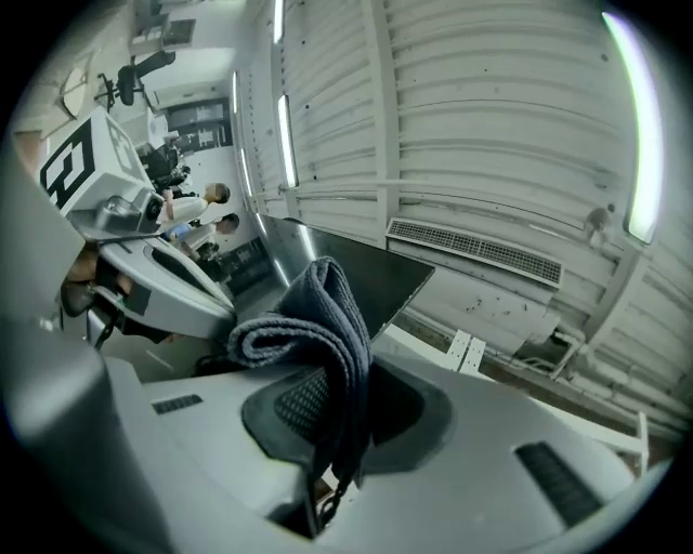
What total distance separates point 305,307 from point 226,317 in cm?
6.6

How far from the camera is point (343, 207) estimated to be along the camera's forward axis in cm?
196.6

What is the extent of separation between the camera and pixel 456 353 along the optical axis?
44.7 centimetres

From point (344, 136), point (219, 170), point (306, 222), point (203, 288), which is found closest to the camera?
point (203, 288)

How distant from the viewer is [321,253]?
245mm

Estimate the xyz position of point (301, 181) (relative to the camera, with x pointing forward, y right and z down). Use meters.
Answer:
(2.377, -0.810, -1.499)

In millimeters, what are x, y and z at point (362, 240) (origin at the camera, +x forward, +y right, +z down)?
(1983, 131, -407)

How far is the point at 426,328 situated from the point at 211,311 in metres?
1.467

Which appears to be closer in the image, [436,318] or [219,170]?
[436,318]

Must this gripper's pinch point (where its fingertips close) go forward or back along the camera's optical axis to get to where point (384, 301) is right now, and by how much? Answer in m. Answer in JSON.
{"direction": "forward", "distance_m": 0.063}

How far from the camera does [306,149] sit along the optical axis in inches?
77.31

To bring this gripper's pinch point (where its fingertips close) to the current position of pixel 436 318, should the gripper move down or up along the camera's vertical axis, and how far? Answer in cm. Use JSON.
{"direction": "down", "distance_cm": 31.5}

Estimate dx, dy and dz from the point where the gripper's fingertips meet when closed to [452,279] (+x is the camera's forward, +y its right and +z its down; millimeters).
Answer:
(915, 698, -12)

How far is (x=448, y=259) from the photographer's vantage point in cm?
104.9

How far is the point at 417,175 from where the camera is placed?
119.3cm

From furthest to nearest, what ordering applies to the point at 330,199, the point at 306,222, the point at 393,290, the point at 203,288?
the point at 306,222 → the point at 330,199 → the point at 393,290 → the point at 203,288

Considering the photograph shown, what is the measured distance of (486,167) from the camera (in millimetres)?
798

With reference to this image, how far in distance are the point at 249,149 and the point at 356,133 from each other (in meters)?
3.665

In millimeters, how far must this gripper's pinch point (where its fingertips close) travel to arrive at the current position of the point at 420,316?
1367

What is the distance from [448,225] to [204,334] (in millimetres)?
1482

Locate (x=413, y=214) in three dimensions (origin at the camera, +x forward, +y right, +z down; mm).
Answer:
(1383, 557, -535)

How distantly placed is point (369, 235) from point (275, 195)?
2669mm

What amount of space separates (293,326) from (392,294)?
12.3cm

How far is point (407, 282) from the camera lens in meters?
0.187

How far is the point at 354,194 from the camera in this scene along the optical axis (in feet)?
5.769

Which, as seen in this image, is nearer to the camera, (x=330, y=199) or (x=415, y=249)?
(x=415, y=249)

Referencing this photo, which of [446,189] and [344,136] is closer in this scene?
[446,189]
